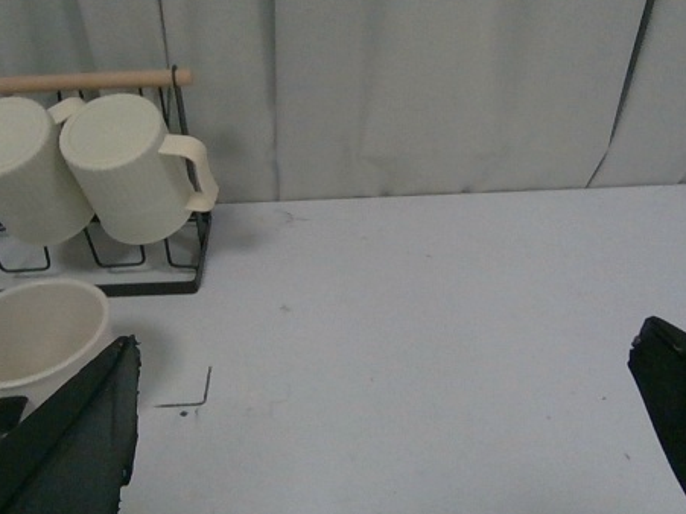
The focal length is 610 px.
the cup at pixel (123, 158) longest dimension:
11.8 centimeters
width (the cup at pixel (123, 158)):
8.2 centimeters
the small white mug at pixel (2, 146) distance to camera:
42.4 centimeters
